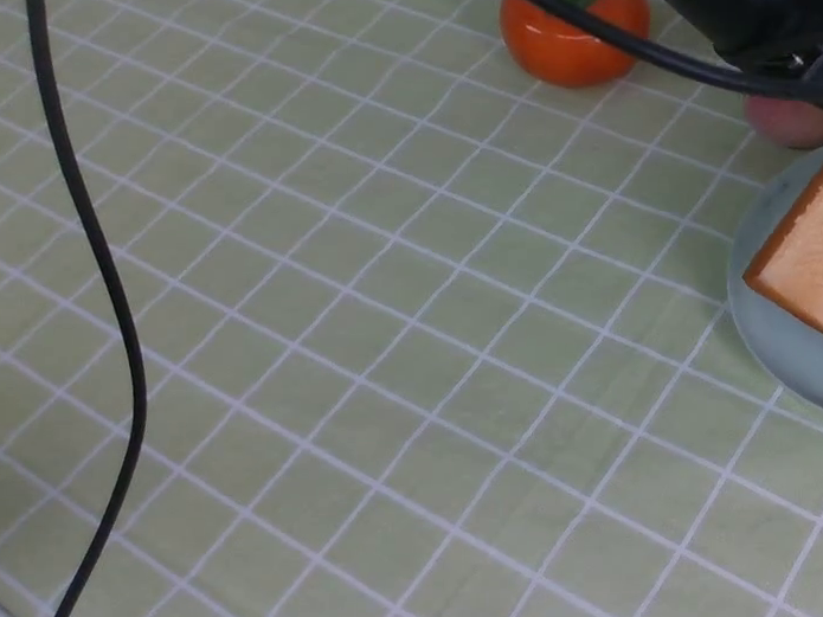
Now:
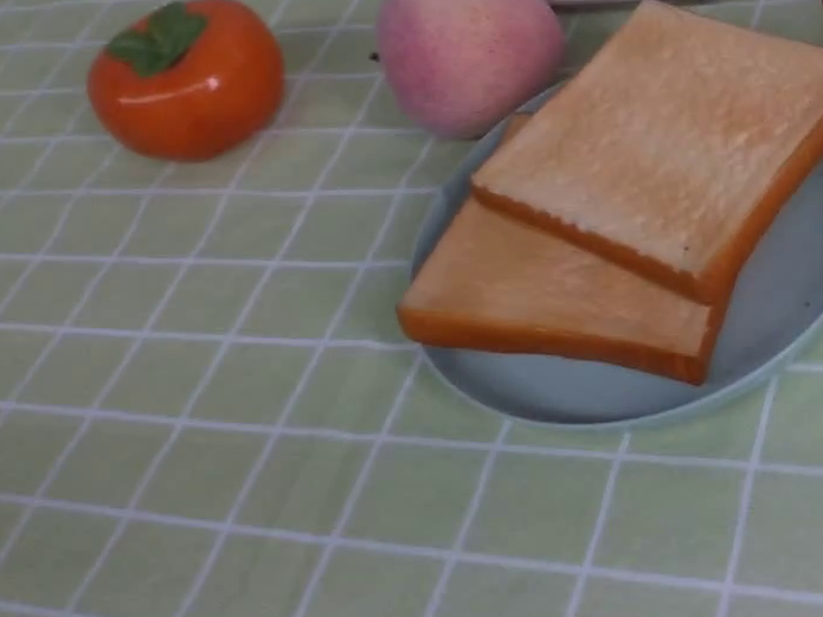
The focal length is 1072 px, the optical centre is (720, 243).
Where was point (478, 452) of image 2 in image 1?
[755, 405]
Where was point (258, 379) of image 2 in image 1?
[592, 287]
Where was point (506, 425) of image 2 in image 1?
[778, 391]
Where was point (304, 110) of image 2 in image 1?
[651, 71]
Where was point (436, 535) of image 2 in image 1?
[714, 456]
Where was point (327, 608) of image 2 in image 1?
[627, 479]
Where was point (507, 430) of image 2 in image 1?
[779, 395]
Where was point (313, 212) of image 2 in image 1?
[650, 163]
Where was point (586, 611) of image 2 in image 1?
[818, 550]
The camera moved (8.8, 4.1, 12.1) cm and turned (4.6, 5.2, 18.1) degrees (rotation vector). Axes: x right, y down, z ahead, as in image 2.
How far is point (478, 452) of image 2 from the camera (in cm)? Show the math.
Same point in image 1: (755, 405)
Lens distortion: small
Corrected for the turn = (755, 405) rotated by (-4.6, -5.2, -18.1) degrees = (722, 489)
Disparity in x = 722 - 478 = 244 px
Pixels from centre = 722 - 720 = 2 px
Depth = (focal length · move right - pixels from centre · move ahead) / disparity = (1072 · 8.8 - 2 · 12.1) / 244 = (9433.6 - 24.2) / 244 = 9409.4 / 244 = 38.6 cm
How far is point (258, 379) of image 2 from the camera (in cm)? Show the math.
Same point in image 1: (592, 287)
Lens distortion: small
Corrected for the turn = (592, 287) rotated by (-4.6, -5.2, -18.1) degrees = (526, 428)
Disparity in x = 526 - 258 = 268 px
Pixels from centre = 526 - 720 = -194 px
Depth = (focal length · move right - pixels from centre · move ahead) / disparity = (1072 · 8.8 - (-194) · 12.1) / 268 = (9433.6 - (-2347.4)) / 268 = 11781 / 268 = 44.0 cm
